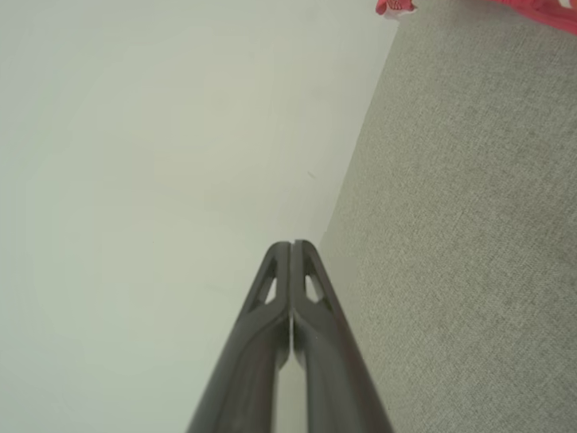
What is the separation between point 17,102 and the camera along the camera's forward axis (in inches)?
22.31

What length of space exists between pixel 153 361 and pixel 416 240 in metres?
0.68

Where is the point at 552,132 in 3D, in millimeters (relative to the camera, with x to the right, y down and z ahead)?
(128, -41, 183)

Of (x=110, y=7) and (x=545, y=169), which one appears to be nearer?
(x=545, y=169)

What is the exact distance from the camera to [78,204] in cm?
63.9

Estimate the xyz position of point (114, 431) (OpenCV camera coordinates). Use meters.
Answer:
(-0.399, 0.490, 0.858)

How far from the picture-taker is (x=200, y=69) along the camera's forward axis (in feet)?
1.90

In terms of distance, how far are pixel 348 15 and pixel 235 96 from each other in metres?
0.20

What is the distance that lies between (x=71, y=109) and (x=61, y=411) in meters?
0.64

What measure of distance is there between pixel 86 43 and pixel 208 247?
1.151 feet

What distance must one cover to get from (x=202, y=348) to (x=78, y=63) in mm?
545

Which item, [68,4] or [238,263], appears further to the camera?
[238,263]

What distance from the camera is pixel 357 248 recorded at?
1.318 ft

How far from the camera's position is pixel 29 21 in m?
0.53

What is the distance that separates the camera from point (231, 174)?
2.105 feet

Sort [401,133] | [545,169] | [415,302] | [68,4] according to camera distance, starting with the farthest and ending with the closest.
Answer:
[68,4], [401,133], [415,302], [545,169]

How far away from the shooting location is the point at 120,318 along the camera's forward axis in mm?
737

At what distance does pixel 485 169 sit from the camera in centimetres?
22.5

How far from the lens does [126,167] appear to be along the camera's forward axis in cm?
62.7

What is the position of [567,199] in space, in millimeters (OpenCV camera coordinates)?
(125, -8, 167)

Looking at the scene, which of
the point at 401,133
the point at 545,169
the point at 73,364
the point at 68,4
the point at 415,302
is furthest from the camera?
the point at 73,364

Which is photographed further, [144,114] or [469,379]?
[144,114]

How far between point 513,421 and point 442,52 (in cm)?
28.0
